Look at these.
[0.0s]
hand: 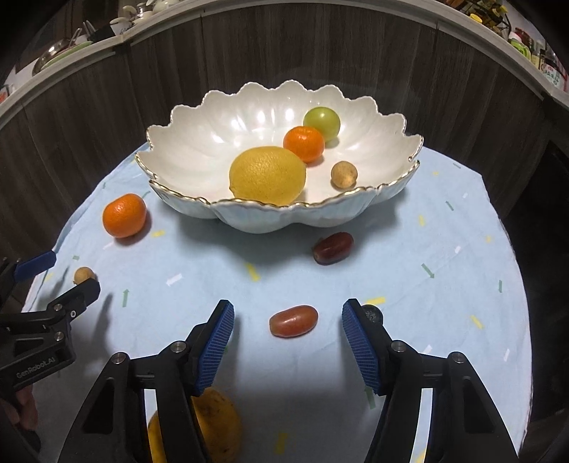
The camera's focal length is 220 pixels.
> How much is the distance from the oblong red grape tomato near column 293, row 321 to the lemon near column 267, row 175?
98 mm
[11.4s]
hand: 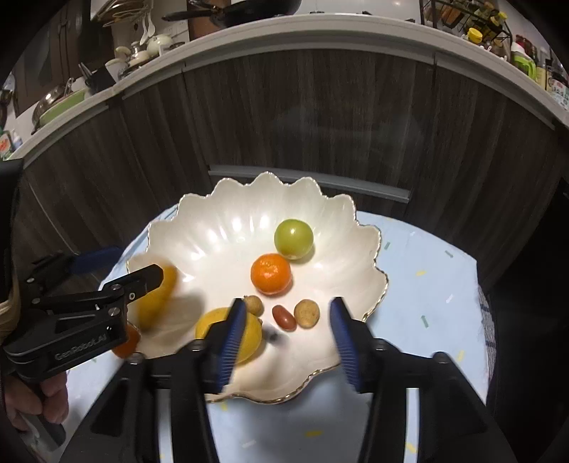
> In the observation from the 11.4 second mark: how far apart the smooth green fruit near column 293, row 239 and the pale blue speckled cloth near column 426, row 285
179 mm
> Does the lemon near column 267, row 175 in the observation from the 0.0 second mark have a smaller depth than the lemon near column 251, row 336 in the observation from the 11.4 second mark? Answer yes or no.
yes
